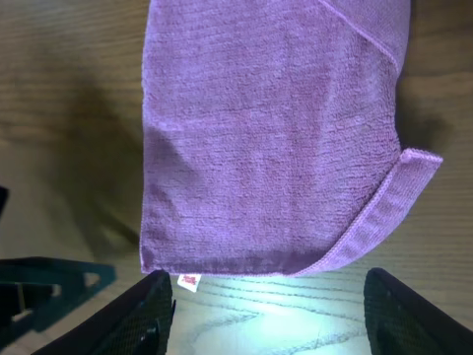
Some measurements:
<question>What's the distance between the gripper's fingertips and the purple cloth @ (285, 183)?</question>
<answer>18.1 cm</answer>
<question>What's the distance between the gripper's fingertips and the white tag @ (189, 279)?</question>
<answer>23.8 cm</answer>
